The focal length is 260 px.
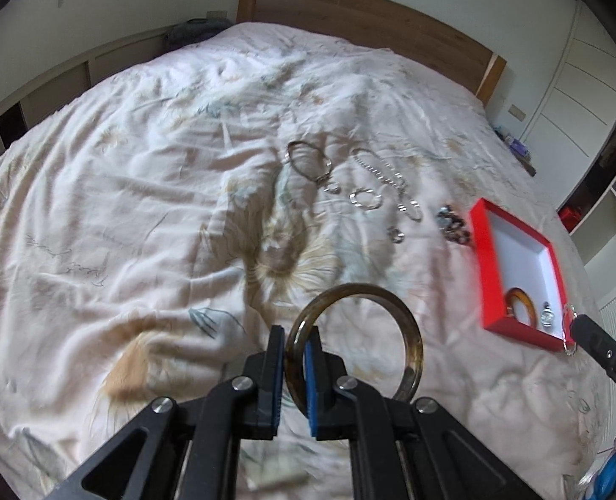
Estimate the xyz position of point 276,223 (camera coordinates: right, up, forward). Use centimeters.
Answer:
(-3.1, 2.6, 25.7)

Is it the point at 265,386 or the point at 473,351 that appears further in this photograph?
the point at 473,351

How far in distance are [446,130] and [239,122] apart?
58.7 cm

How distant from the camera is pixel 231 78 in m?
0.521

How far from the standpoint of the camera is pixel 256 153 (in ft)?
1.008

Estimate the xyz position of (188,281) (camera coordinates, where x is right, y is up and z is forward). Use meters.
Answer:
(-0.089, -0.023, 0.179)

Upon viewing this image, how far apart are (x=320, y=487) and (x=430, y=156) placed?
526 mm

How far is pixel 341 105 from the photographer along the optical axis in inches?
17.76

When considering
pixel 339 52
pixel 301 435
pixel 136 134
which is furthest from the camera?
pixel 339 52

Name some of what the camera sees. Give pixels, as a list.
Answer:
- dark amber bangle (400, 314)

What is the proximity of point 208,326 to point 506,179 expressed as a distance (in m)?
0.761

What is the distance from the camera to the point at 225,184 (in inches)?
10.20

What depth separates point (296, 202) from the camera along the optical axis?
283 millimetres

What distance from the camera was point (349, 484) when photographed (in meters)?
0.112

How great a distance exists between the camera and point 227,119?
13.67 inches

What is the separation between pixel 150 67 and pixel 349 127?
749mm

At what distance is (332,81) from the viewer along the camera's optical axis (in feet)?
2.115

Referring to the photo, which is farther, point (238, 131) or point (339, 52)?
point (339, 52)
